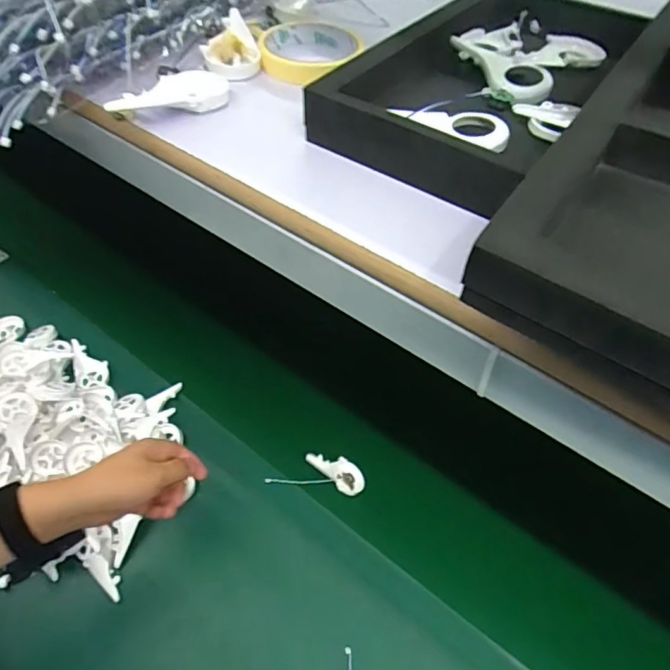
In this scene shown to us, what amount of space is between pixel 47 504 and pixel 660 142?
20.05 inches

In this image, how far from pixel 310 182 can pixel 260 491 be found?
429 mm

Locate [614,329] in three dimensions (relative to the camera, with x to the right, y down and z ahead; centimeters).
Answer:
(9.5, -0.2, 16.6)

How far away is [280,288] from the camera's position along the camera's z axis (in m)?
0.773

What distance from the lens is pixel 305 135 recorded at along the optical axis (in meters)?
0.344

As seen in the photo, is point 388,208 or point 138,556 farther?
point 138,556

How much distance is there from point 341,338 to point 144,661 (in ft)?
1.584

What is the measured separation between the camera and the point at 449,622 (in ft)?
1.805

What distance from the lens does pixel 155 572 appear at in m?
0.586

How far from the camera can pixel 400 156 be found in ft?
1.002

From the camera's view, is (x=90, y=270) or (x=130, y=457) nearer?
(x=130, y=457)

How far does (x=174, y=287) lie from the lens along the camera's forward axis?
87.0cm

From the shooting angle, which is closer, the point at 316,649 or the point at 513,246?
the point at 513,246

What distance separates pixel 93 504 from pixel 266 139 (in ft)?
1.161

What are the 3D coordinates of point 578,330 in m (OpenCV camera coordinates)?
(0.089, -0.002, 0.178)

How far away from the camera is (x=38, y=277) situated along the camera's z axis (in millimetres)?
887

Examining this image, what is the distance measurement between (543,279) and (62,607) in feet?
2.101

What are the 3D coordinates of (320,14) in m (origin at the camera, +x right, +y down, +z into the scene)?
(-0.015, -0.330, 0.501)

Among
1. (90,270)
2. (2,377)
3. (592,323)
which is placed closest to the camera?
(592,323)

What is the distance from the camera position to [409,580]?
22.54 inches

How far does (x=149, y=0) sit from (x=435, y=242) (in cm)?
30.0

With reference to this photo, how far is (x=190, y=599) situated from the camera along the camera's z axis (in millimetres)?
572

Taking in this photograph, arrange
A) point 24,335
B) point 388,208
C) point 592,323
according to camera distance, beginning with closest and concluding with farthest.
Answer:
1. point 592,323
2. point 388,208
3. point 24,335
